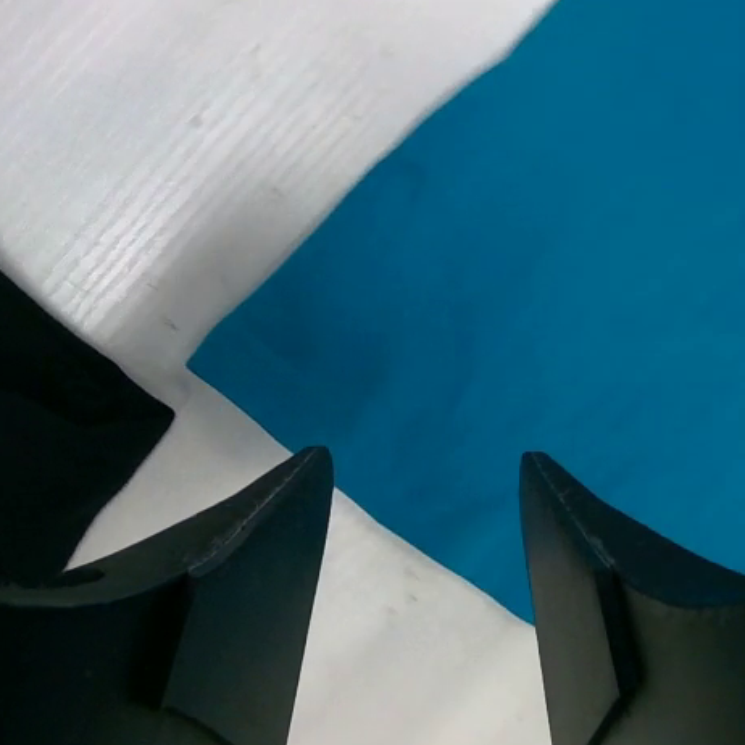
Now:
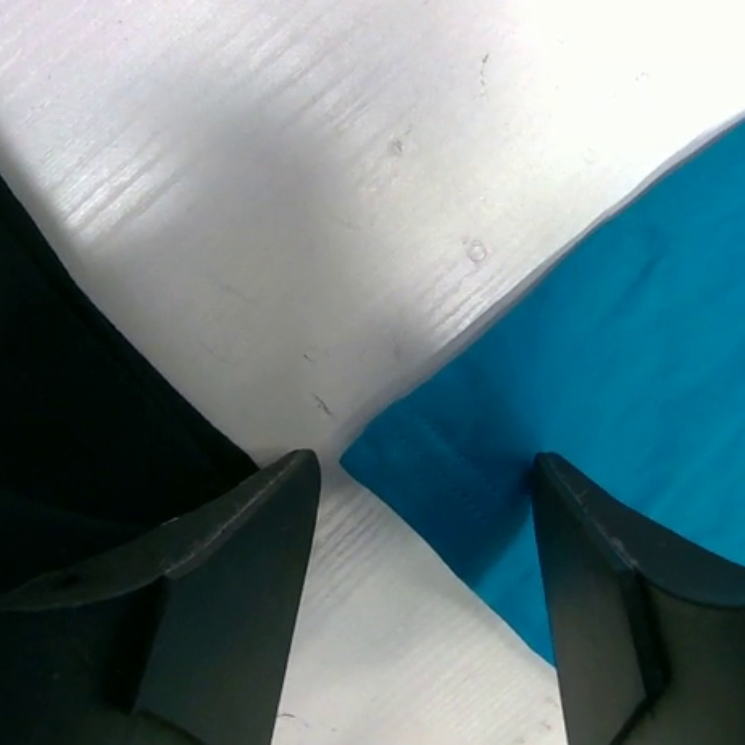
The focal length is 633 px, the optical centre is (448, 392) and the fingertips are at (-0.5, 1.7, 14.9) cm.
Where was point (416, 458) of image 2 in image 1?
[247, 359]
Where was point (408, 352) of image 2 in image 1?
[231, 277]
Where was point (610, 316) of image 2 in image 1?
[390, 237]
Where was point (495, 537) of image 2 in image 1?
[326, 426]
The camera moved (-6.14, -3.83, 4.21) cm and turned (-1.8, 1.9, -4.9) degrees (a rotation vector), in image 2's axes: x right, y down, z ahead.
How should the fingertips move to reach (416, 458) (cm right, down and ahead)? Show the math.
In image 1: (247, 359)
Lens distortion: small
Without the rotation = (247, 359) rotated by (1.8, -1.9, 4.9) degrees = (228, 320)
Shift in x = 228 - 416 = -188 px
Pixels from centre = 228 - 448 = -220 px
Depth = (focal length · move right - pixels from centre · move ahead) / shift = (633 · (-6.14) - (-220) · 4.21) / (-188) = (-3886.62 - (-926.2)) / (-188) = -2960.42 / (-188) = 15.7 cm
Right of the camera = (x - centre x) · depth / focal length = (416 - 448) · 15.7 / 633 = -0.8 cm
Down from the camera = (y - centre y) · depth / focal length = (458 - 392) · 15.7 / 633 = 1.6 cm
Offset = (right, down, depth) - fingertips = (-0.8, 1.6, 15.7) - (-0.5, 1.7, 14.9) = (-0.3, -0.1, 0.8) cm
Between the fingers? maybe
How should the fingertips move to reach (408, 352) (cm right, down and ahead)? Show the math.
In image 1: (231, 277)
Lens distortion: small
Without the rotation = (231, 277) rotated by (1.8, -1.9, 4.9) degrees = (217, 235)
Shift in x = 217 - 408 = -191 px
Pixels from centre = 217 - 448 = -231 px
Depth = (focal length · move right - pixels from centre · move ahead) / shift = (633 · (-6.14) - (-231) · 4.21) / (-191) = (-3886.62 - (-972.51)) / (-191) = -2914.11 / (-191) = 15.3 cm
Right of the camera = (x - centre x) · depth / focal length = (408 - 448) · 15.3 / 633 = -1.0 cm
Down from the camera = (y - centre y) · depth / focal length = (352 - 392) · 15.3 / 633 = -1.0 cm
Offset = (right, down, depth) - fingertips = (-1.0, -1.0, 15.3) - (-0.5, 1.7, 14.9) = (-0.5, -2.7, 0.4) cm
Between the fingers? no
